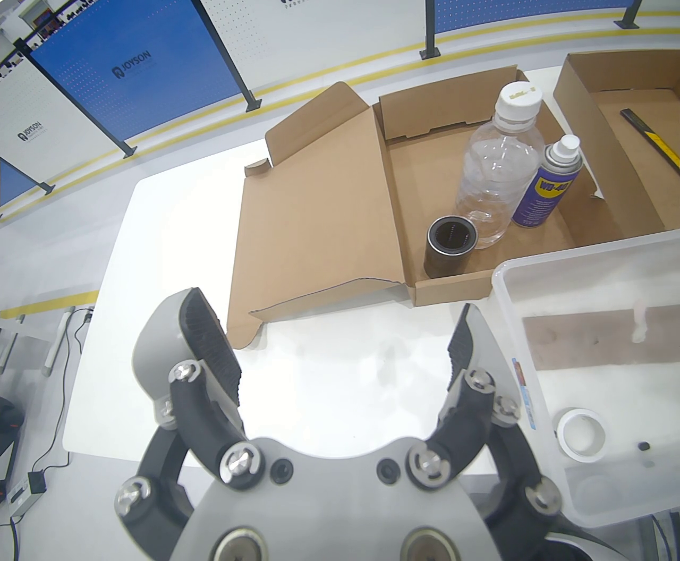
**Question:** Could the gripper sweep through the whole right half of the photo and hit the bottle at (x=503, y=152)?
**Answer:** yes

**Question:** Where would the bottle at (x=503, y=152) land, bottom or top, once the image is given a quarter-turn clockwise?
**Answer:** bottom

